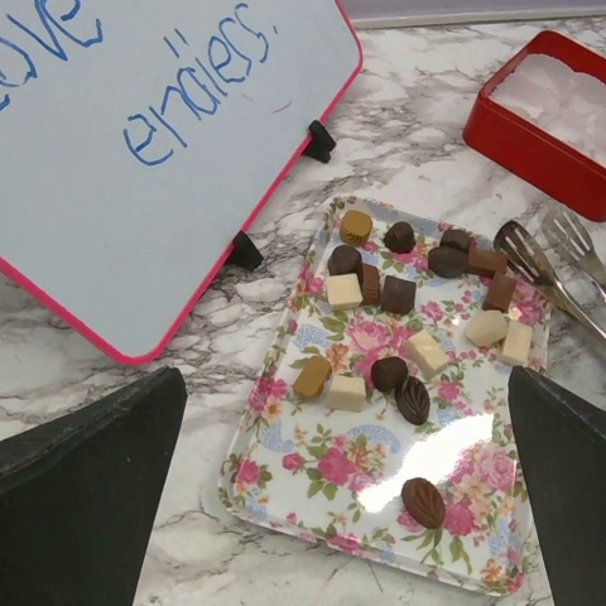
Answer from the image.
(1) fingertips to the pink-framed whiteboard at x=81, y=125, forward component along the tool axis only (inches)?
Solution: 9.2 inches along the approach axis.
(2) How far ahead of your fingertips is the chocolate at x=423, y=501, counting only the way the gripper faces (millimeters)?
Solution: The chocolate at x=423, y=501 is 56 millimeters ahead.
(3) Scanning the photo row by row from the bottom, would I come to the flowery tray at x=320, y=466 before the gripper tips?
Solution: Yes.
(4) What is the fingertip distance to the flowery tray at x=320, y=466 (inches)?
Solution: The flowery tray at x=320, y=466 is 9.9 inches away.
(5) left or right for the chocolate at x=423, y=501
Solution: Hmm, right.
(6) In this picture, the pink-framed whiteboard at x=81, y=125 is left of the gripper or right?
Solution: Should be left.
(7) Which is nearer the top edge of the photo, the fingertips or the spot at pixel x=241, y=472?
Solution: The fingertips are closer to the top edge than the spot at pixel x=241, y=472.
